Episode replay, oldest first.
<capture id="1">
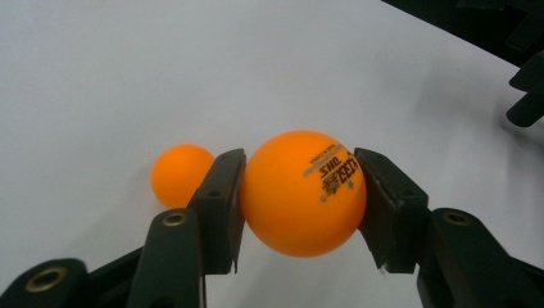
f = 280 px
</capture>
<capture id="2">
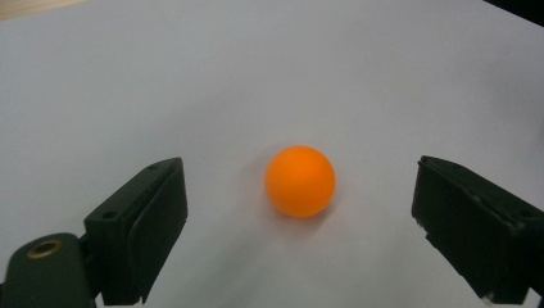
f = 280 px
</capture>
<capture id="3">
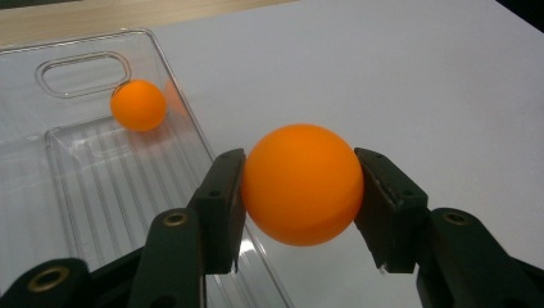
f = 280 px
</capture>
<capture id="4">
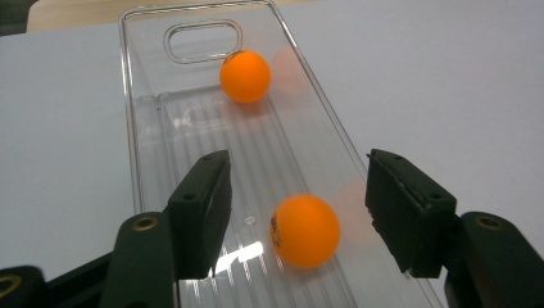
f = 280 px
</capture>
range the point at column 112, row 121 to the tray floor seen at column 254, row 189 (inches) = 5
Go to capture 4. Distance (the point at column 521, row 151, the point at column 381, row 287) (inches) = 7
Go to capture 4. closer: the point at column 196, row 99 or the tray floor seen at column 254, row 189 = tray floor seen at column 254, row 189
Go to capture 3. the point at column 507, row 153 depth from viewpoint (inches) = 12
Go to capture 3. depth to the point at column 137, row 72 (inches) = 9
